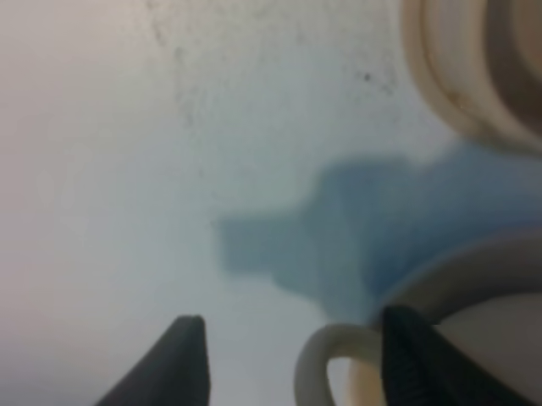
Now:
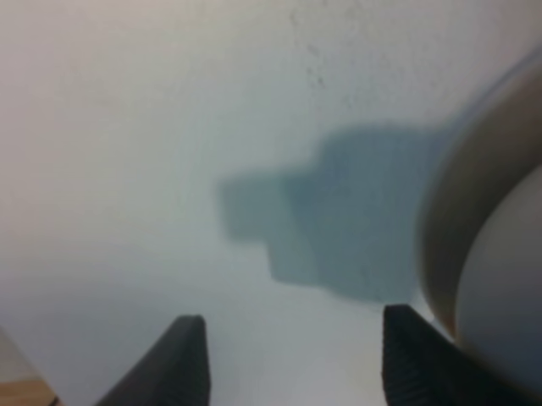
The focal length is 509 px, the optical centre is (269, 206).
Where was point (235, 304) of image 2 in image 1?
hidden
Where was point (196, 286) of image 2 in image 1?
[102, 375]
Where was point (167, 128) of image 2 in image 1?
[84, 240]
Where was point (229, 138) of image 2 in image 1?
[138, 252]
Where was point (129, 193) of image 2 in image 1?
[46, 291]
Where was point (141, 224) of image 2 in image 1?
[55, 318]
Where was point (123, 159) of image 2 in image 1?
[43, 262]
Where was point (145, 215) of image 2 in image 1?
[59, 311]
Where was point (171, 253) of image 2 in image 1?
[80, 345]
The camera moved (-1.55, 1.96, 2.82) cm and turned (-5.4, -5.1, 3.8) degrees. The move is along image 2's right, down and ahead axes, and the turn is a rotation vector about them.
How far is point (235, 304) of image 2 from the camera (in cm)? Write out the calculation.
Match in image 1: hidden, so can't triangulate
Estimated depth ≈ 16.3 cm
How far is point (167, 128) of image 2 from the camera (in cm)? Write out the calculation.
Match in image 1: (84, 240)
Lens distortion: small
Corrected for the turn = (84, 240) rotated by (5.4, 5.1, -3.8) degrees = (135, 202)
Shift in y = 202 - 128 = 74 px
Pixels from centre = 202 - 206 = -4 px
Depth = (focal length × move down - pixels from centre × move ahead) / shift = (509 × 1.96 - (-4) × 2.82) / 74 = (997.64 - (-11.28)) / 74 = 1008.92 / 74 = 13.6 cm
